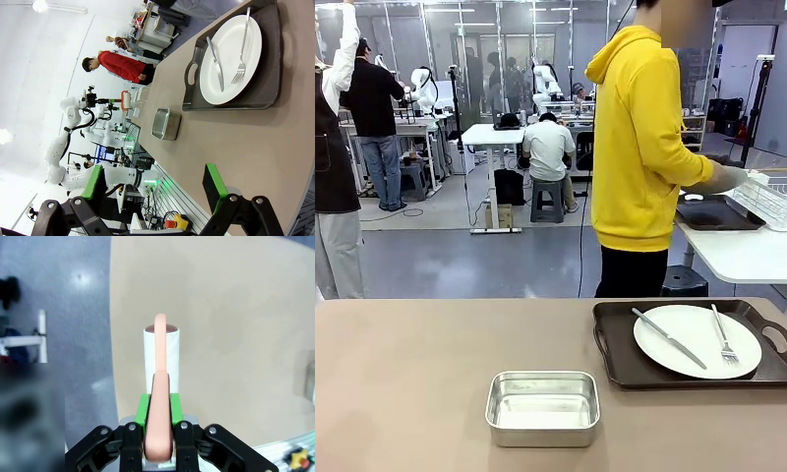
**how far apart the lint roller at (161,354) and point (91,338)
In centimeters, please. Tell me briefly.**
Just about 117 cm.

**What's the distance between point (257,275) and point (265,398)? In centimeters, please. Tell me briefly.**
Estimated: 31 cm.

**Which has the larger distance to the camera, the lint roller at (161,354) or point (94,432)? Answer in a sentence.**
I think the lint roller at (161,354).

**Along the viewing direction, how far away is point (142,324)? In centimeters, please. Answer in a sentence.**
It's 39 cm away.

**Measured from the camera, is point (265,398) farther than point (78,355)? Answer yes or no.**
no

